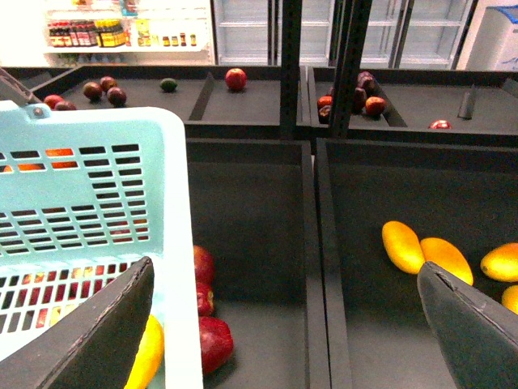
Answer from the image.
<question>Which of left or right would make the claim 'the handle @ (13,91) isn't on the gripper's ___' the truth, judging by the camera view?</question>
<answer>Right.</answer>
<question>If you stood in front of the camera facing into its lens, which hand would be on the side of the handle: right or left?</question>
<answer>Right.</answer>
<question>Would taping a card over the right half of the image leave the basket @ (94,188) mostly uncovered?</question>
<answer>Yes.</answer>
